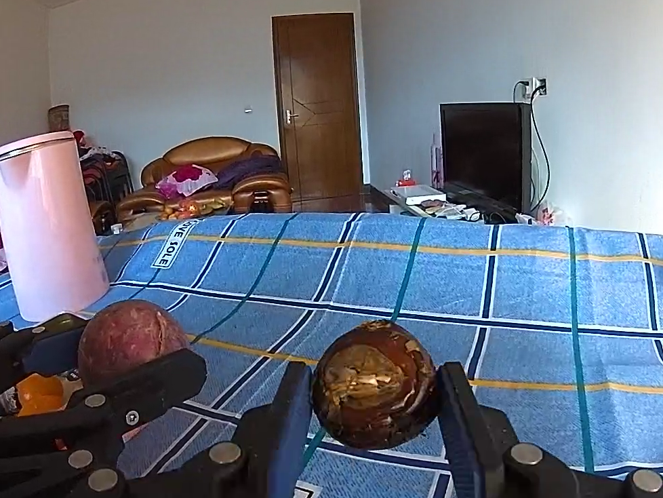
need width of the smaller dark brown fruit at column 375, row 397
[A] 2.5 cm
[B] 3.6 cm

[B] 3.6 cm

